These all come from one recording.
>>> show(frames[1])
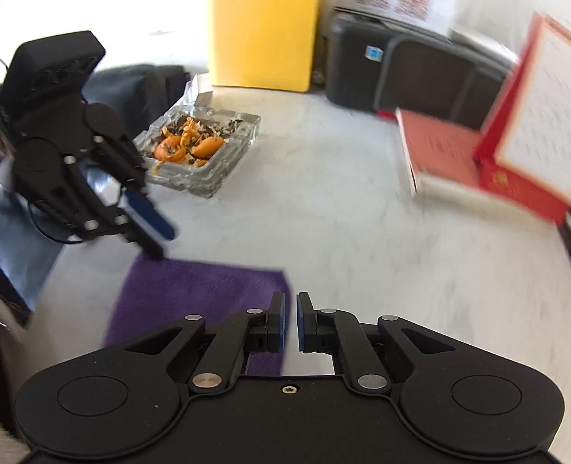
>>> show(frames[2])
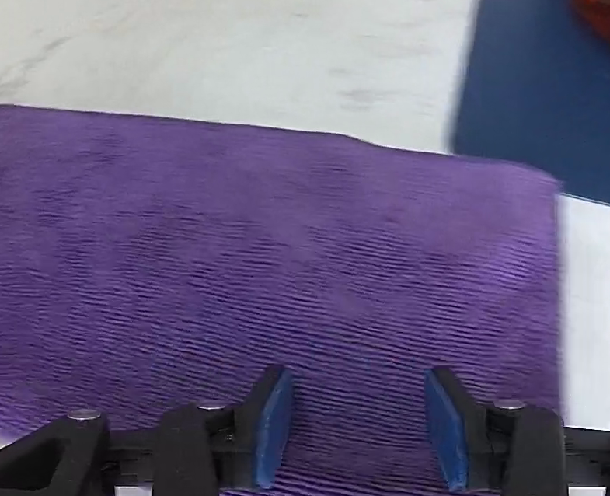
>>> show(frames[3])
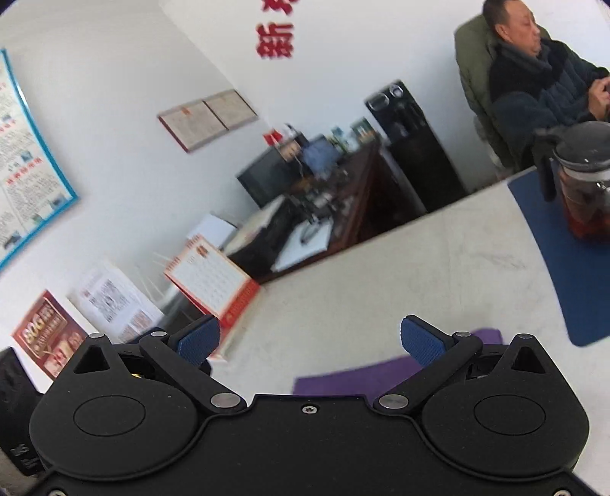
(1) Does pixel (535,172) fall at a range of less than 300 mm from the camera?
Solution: no
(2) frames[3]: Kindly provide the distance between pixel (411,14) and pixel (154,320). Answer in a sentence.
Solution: Measured in 3D, the distance from pixel (411,14) to pixel (154,320) is 2156 mm.
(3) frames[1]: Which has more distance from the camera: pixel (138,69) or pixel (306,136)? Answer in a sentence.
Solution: Between pixel (306,136) and pixel (138,69), the more distant from the lens is pixel (138,69).
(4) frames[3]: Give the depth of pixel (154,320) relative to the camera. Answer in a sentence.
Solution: The distance from the camera to pixel (154,320) comes out to 832 mm.
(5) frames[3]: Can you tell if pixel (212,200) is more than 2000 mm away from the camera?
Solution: no
